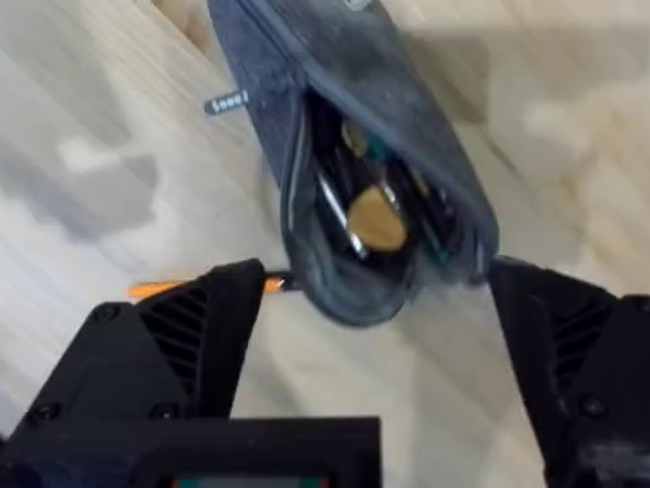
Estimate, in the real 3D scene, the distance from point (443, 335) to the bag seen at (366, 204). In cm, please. The distance is about 12.3 centimeters.
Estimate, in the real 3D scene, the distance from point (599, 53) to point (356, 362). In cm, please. The distance is about 25.8 centimeters.
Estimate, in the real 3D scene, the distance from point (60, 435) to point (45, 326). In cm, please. The distance is about 32.8 centimeters.
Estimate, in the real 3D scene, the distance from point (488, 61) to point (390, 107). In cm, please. The distance is about 10.1 centimeters.
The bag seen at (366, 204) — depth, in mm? 289 millimeters from the camera.
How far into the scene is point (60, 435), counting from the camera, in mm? Looks like 111 millimeters.
